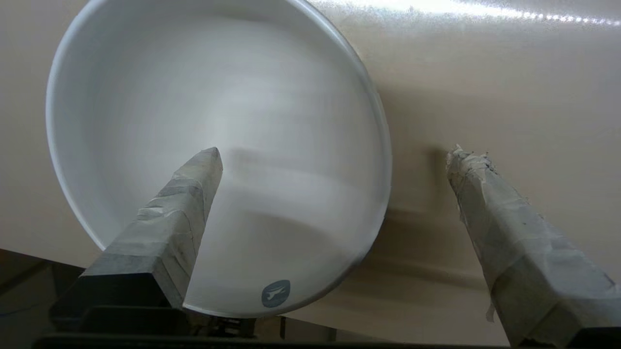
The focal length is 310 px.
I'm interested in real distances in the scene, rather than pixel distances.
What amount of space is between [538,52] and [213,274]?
0.160 meters

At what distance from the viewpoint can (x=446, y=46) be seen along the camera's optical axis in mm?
133

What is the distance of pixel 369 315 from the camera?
18.4 centimetres

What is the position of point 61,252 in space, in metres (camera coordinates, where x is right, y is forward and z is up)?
(-0.165, 0.204, -0.049)

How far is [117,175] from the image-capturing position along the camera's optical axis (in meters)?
0.116

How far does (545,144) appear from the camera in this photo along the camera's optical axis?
0.459 ft

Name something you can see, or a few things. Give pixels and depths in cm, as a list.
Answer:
- dish [218, 97]: 13.2 cm
- counter [484, 72]: 13.4 cm

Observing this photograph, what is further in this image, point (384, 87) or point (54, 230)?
point (54, 230)

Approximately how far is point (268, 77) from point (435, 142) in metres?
0.082

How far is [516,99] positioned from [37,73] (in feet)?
0.780

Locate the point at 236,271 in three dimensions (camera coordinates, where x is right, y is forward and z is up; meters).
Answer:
(-0.030, 0.122, -0.037)

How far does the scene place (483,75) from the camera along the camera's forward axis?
135 millimetres

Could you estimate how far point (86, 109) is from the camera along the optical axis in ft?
0.331

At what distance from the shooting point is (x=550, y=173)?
5.65 inches

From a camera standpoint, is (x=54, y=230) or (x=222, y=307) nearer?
(x=222, y=307)

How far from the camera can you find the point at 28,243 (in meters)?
0.205

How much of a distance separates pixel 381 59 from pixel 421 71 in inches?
0.72
